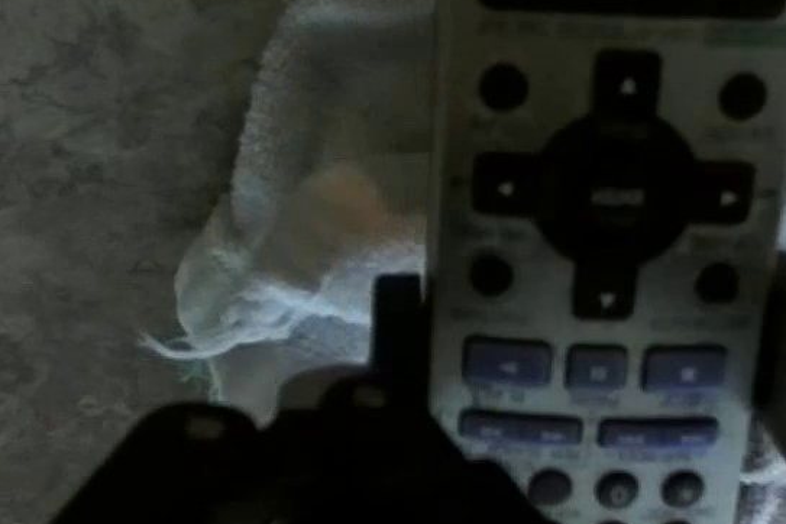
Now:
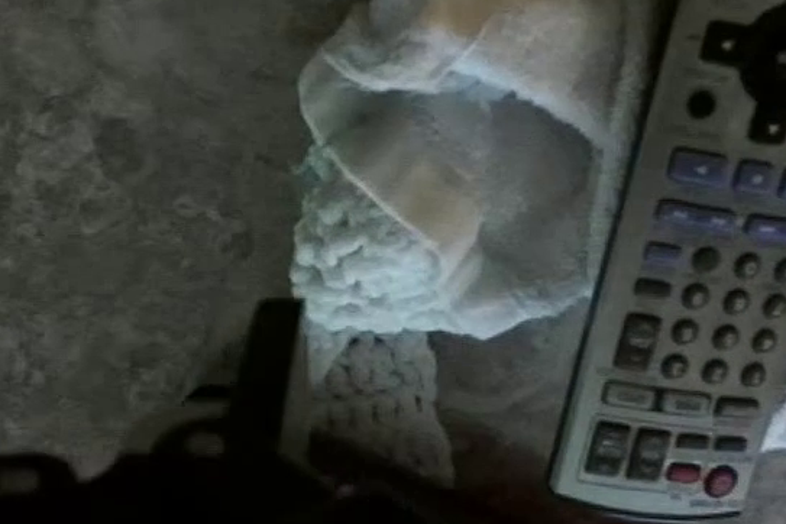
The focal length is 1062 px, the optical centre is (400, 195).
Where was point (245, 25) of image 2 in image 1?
[113, 224]
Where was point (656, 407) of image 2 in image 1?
out of view
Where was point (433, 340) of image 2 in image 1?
hidden
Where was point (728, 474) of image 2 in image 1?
out of view
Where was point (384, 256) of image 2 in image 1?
hidden
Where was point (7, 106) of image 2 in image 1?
out of view
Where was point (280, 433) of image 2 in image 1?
on the gripper
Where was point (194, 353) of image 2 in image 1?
out of view
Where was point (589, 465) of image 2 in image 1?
out of view
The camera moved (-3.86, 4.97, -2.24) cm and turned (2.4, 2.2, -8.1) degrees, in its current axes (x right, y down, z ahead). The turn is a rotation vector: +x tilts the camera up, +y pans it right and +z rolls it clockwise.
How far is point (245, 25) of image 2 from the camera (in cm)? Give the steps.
Match in image 1: (113, 224)
Lens distortion: small
Corrected for the turn = (113, 224) rotated by (-2.4, -2.2, 8.1) degrees = (64, 225)
Disparity in y = 225 − 25 = 200 px
Pixels from centre = 225 − 195 = 30 px
Depth = (focal length × move down − pixels from centre × move ahead) / disparity = (1062 × 4.97 − 30 × (-2.24)) / 200 = (5278.14 − (-67.2)) / 200 = 5345.34 / 200 = 26.7 cm
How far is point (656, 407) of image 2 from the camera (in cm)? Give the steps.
Match in image 1: out of view, so can't triangulate
Depth by eye ≈ 24.8 cm
